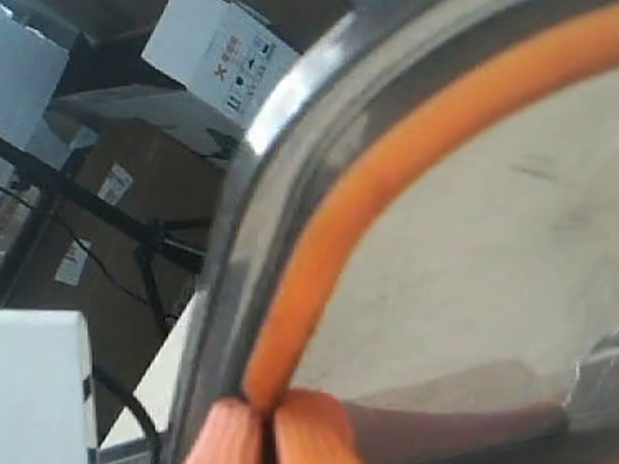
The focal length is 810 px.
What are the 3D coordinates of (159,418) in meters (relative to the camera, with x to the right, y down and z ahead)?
(-0.151, 0.188, 0.812)

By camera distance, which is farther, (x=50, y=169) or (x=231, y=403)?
(x=50, y=169)

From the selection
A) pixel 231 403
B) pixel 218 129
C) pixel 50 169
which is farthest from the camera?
pixel 218 129

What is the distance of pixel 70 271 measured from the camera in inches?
72.62

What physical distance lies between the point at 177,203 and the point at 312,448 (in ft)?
6.375

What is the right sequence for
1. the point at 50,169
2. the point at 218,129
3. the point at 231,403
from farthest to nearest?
the point at 218,129 → the point at 50,169 → the point at 231,403

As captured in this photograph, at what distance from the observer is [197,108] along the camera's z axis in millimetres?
1733

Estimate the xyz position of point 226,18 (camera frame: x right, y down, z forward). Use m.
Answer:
(-0.172, -0.443, 1.694)

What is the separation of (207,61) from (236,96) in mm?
100

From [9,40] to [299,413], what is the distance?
2.036 metres

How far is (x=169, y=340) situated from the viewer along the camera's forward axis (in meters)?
0.896

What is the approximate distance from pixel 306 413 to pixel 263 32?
1712 mm

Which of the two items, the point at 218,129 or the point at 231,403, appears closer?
the point at 231,403

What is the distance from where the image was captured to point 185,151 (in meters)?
2.033

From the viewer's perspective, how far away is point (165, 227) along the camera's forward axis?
1698 mm

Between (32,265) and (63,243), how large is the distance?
0.292ft

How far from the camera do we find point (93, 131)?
92.48 inches

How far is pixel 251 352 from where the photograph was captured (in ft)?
0.364

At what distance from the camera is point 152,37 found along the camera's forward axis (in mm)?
1600

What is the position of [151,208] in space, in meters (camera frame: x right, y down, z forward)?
(-0.387, -0.057, 1.967)

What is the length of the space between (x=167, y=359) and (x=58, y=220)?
3.555 feet

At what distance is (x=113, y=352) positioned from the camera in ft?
6.036
